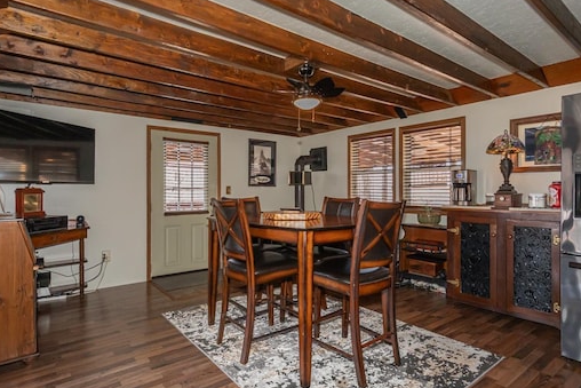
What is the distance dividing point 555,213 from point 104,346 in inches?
153

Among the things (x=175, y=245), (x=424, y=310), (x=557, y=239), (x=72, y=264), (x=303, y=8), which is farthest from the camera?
(x=175, y=245)

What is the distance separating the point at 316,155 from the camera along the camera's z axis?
6.04m

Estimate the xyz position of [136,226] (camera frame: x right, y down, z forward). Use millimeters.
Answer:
(-2122, 434, 4807)

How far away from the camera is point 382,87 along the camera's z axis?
154 inches

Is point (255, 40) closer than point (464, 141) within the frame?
Yes

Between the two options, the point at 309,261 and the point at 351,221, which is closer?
the point at 309,261

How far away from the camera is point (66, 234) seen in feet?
12.0

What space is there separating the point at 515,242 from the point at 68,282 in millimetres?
5010

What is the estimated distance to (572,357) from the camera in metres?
2.41

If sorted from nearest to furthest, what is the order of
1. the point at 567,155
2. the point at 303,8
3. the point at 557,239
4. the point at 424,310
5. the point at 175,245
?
the point at 303,8
the point at 567,155
the point at 557,239
the point at 424,310
the point at 175,245

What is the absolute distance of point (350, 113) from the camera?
490 cm

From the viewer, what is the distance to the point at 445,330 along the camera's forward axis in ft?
9.78

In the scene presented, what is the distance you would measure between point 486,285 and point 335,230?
2112 mm

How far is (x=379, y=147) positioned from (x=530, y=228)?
245 centimetres

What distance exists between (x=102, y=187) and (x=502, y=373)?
464 centimetres

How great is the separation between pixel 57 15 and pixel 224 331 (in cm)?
259

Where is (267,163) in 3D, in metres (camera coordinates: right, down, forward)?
(-0.41, -0.56, 6.11)

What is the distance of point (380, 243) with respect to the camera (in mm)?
2191

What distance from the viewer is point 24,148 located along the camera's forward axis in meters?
3.52

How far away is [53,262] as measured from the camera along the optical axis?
4.11 m

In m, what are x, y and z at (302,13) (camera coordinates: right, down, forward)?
(0.08, -1.10, 2.03)

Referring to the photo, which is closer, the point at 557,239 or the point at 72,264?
the point at 557,239
